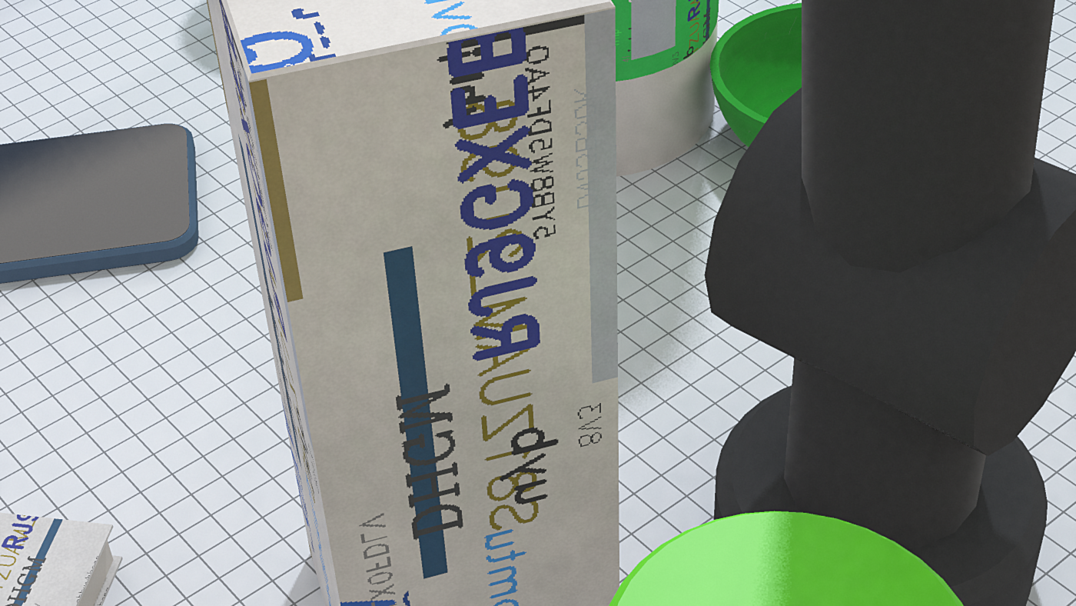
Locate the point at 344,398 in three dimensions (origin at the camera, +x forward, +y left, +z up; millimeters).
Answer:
(363, 40, -20)

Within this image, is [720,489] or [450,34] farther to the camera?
[720,489]

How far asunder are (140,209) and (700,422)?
20.8 cm

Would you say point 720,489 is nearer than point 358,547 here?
No

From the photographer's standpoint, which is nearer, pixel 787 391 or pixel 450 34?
pixel 450 34

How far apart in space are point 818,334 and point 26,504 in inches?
9.65

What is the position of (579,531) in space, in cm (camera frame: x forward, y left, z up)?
(41.3, -1.0, -5.3)

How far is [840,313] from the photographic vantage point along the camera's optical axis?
38.9cm

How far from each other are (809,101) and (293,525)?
0.210 metres

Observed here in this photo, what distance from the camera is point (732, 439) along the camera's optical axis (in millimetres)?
475

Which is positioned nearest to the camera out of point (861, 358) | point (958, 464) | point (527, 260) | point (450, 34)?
point (450, 34)

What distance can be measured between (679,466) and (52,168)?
253 millimetres

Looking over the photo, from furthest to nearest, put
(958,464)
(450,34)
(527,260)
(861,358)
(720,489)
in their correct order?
(720,489) > (958,464) > (861,358) > (527,260) > (450,34)

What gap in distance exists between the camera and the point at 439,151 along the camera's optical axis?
33.0 centimetres

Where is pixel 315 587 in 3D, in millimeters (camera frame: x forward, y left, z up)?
(484, 61, -78)

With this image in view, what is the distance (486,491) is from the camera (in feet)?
1.294

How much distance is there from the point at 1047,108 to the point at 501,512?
325 mm

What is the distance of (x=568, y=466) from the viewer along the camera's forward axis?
1.303 ft

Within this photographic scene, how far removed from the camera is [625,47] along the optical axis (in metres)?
0.580

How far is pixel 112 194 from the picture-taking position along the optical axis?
604 mm

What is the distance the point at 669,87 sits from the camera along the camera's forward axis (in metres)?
0.598

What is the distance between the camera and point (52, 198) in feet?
1.980

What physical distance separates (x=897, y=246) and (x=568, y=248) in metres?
0.072
